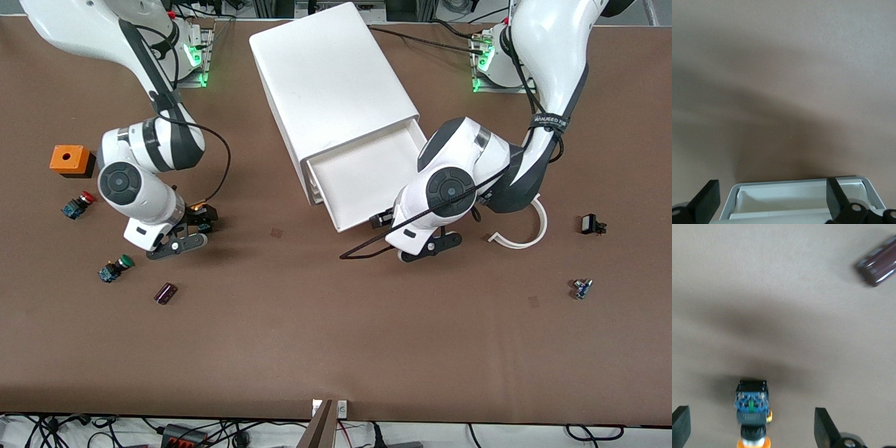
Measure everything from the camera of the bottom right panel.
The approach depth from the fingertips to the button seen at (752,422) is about 60 millimetres.
